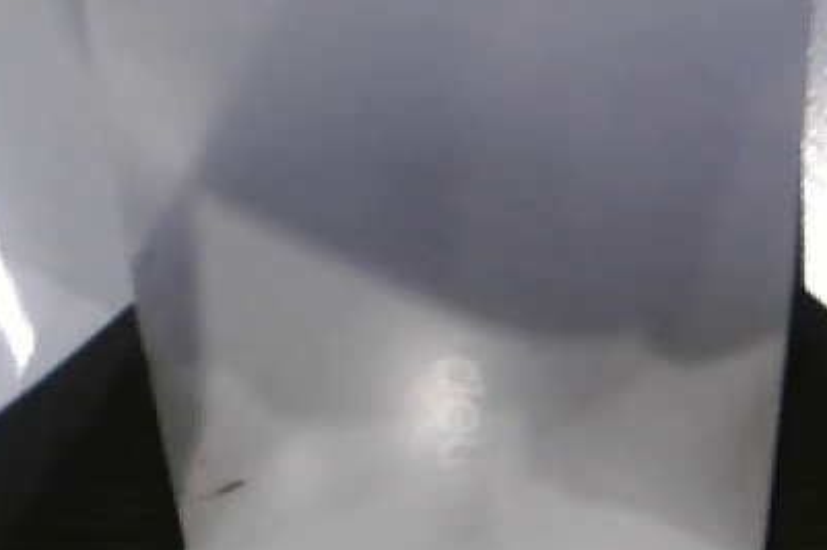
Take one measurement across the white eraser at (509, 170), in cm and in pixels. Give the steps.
Physical size ~ 5.9 cm
Endpoints: (143, 170), (799, 170)
Apparent size = 799 - 143 = 656 px
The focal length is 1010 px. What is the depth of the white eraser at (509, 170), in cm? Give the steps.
Depth = focal length * physical size / apparent size = 1010 * 5.9 / 656 = 9.1 cm
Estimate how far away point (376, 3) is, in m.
0.085
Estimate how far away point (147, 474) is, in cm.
10.1
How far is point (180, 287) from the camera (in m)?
0.095
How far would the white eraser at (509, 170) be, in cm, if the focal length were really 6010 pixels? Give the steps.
Depth = focal length * physical size / apparent size = 6010 * 5.9 / 656 = 54.1 cm
